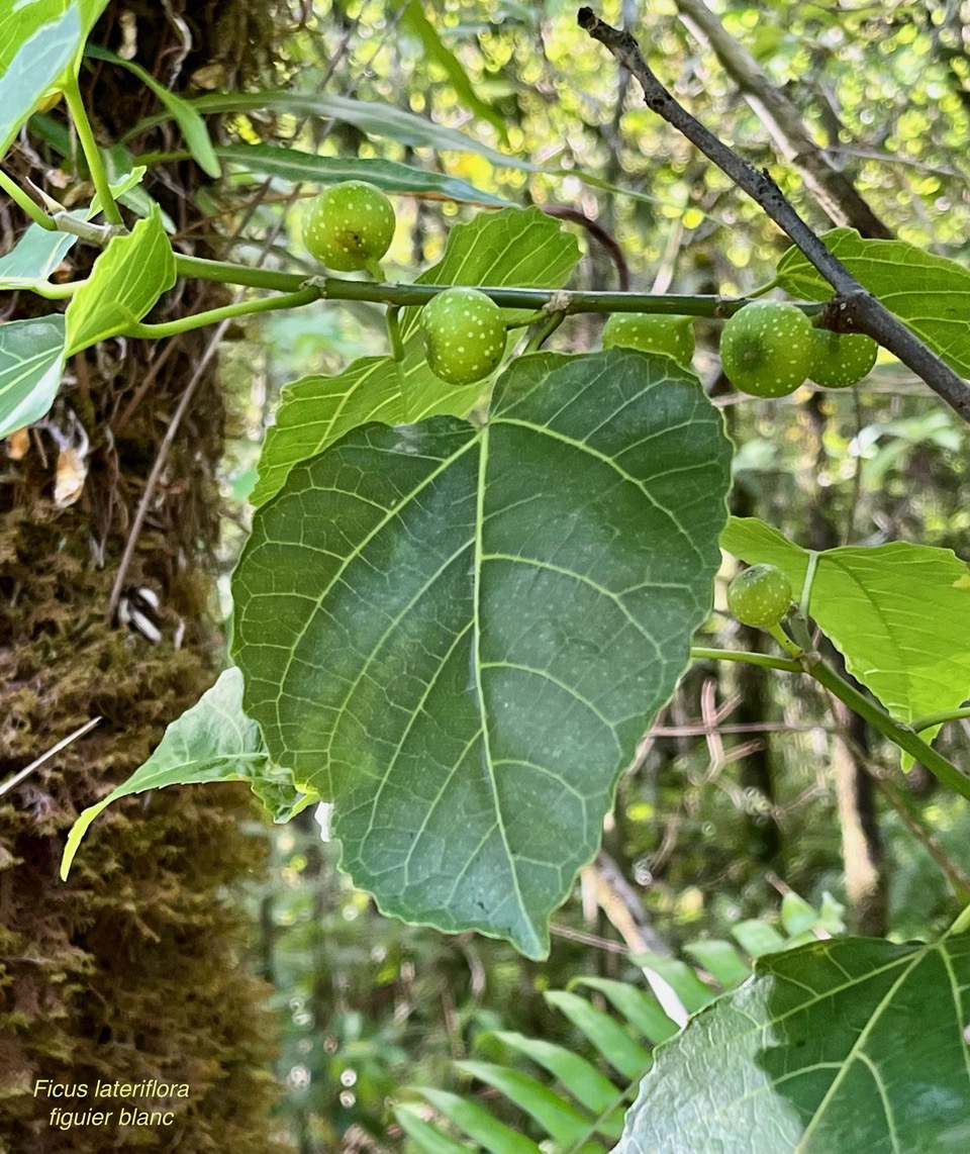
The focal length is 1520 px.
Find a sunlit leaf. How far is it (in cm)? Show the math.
Location: (412, 378)
Edges: (251, 495), (555, 220)
Size in pixels = √((555 - 251)² + (495 - 220)²) = 410 px
True size ≈ 7.4 cm
Depth = focal length × true size / size in pixels = 1520 × 7.4 / 410 = 27.4 cm
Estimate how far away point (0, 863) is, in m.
0.35
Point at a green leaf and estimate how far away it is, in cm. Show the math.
Location: (487, 627)
Edges: (363, 885), (620, 350)
Size in pixels = √((620 - 363)² + (885 - 350)²) = 594 px
True size ≈ 8.8 cm
Depth = focal length × true size / size in pixels = 1520 × 8.8 / 594 = 22.5 cm
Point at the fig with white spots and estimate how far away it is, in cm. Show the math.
Location: (463, 334)
Edges: (459, 289), (466, 383)
Size in pixels = √((466 - 459)² + (383 - 289)²) = 94 px
True size ≈ 1.4 cm
Depth = focal length × true size / size in pixels = 1520 × 1.4 / 94 = 22.6 cm
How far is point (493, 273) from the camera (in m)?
0.27
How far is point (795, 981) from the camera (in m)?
0.27
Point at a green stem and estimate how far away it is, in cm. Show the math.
Location: (494, 293)
Edges: (180, 275), (816, 311)
Size in pixels = √((816 - 180)² + (311 - 275)²) = 637 px
True size ≈ 9.9 cm
Depth = focal length × true size / size in pixels = 1520 × 9.9 / 637 = 23.6 cm
